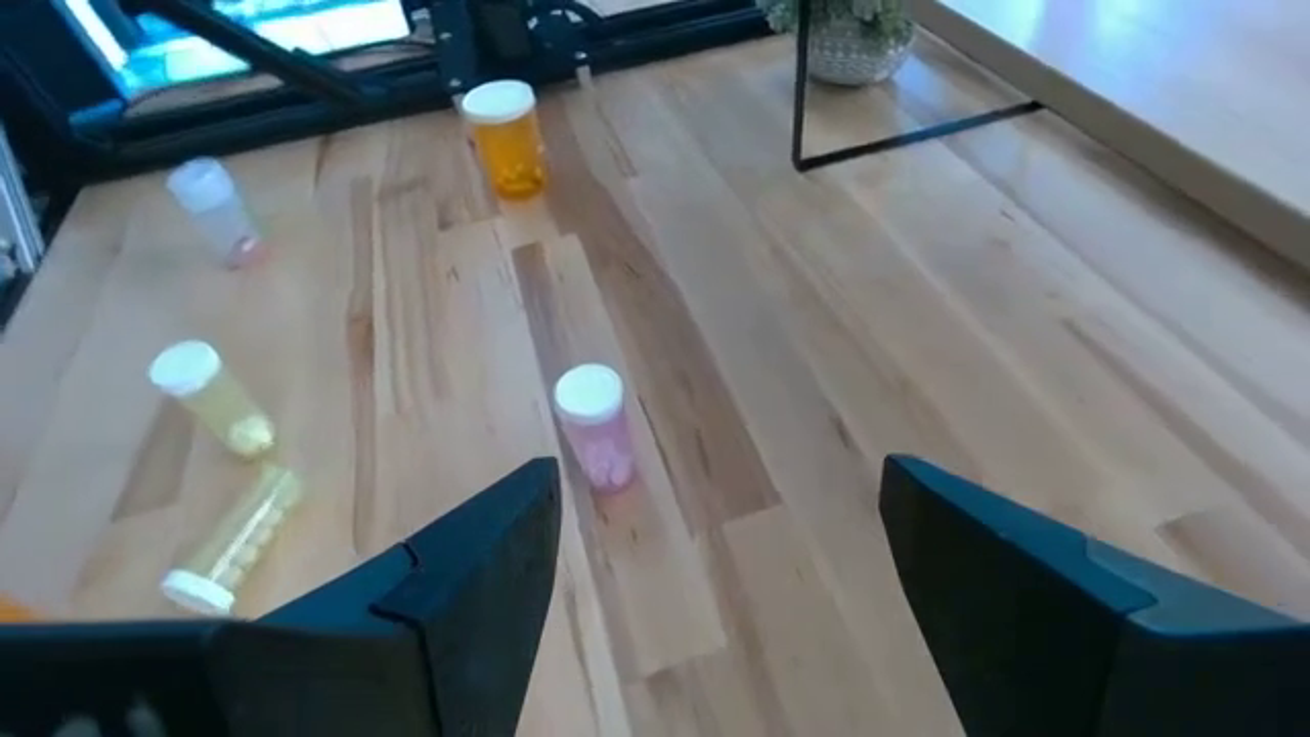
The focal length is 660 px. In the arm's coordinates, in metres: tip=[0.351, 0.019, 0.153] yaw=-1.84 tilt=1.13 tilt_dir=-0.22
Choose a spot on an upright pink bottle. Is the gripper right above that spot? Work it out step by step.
Upright pink bottle: pixel (590, 418)
Where the gripper would land: below the picture
Error right in the picture ≈ -0.051 m
Error up in the picture ≈ 0.102 m
Picture right, in the arm's axes = (cos(yaw), sin(yaw)) = (cos(-1.84), sin(-1.84)) = (-0.266, -0.964)
Picture up, in the arm's axes = (-sin(yaw), cos(yaw)) = (0.964, -0.266)
Move = error right × picture right + error up × picture up = -0.051 × (-0.266, -0.964) + 0.102 × (0.964, -0.266) = (0.112, 0.022) m
Target = tip + move = (0.351, 0.019) + (0.112, 0.022) = (0.463, 0.041) m
Distance to move = √(0.112² + 0.022²) = 0.114 m
Lined up (within 0.02 m)? 0.114 ≥ 0.02, so no
